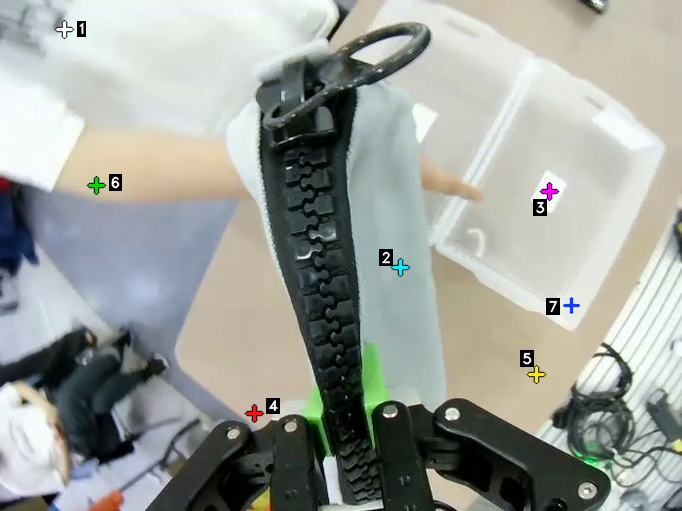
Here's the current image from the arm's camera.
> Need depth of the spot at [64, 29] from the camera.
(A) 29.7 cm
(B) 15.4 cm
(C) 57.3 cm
A
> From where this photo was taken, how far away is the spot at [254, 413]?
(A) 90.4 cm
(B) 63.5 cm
B
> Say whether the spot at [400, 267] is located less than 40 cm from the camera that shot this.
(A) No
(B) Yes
B
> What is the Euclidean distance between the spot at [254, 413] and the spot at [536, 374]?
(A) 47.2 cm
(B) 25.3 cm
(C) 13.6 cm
A
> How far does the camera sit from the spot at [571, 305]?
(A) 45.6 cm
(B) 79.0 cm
A
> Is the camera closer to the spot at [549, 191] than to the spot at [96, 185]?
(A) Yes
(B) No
B
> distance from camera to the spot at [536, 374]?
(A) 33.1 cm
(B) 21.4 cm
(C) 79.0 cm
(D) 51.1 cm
D
